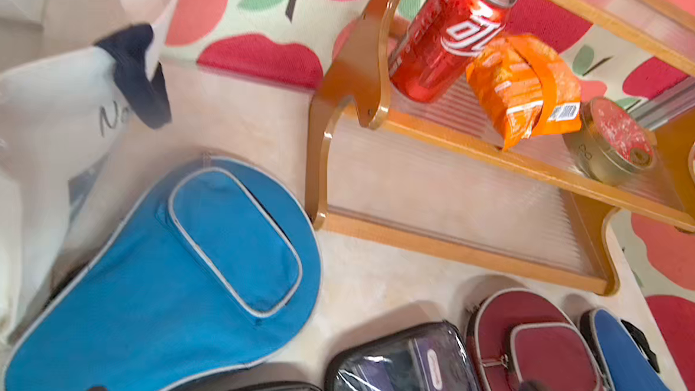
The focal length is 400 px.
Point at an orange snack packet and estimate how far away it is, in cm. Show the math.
Pixel: (525, 85)
Edge pixels: (486, 112), (568, 67)
Span in pixels = sqrt((568 - 486)^2 + (112 - 67)^2) = 94 px
Real span ≈ 10.2 cm
Depth = focal length * real span / span in pixels = 400 * 10.2 / 94 = 43.4 cm
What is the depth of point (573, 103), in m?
0.435
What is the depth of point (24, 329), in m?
0.306
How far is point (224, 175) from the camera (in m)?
0.401
